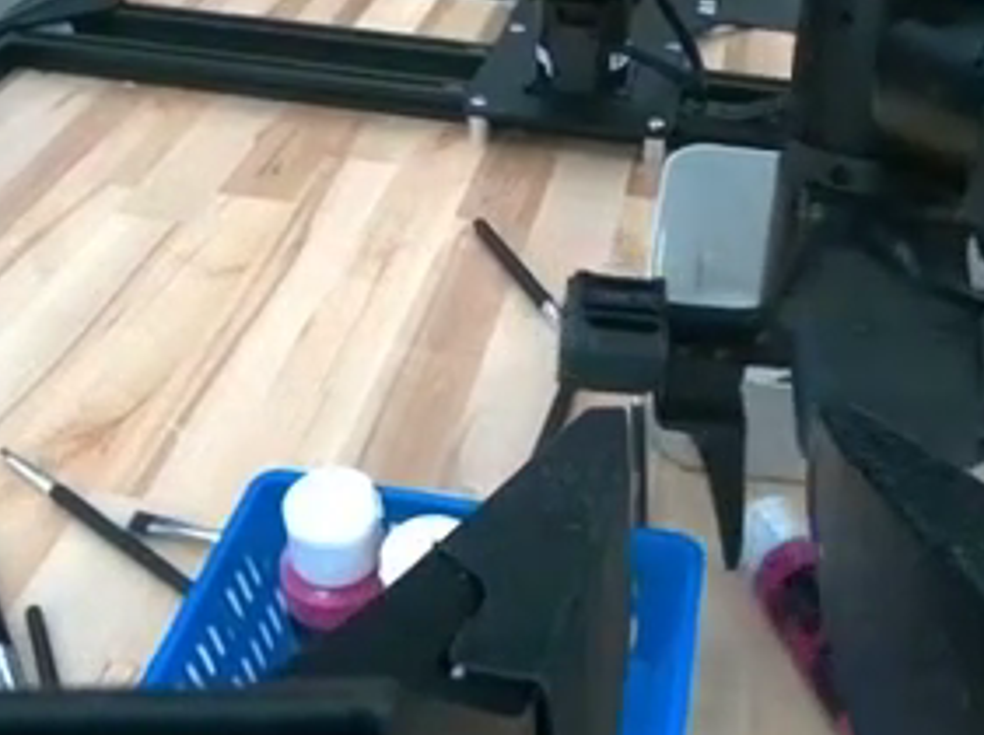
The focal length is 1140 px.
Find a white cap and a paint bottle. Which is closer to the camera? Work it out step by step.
White cap: at (330, 505), depth ≈ 31.8 cm
Paint bottle: at (775, 544), depth ≈ 41.8 cm
Comparison: 31.8 < 41.8
Closer to the camera: white cap
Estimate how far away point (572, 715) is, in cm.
6.4
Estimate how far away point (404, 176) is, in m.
0.653
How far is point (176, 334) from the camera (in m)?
0.528
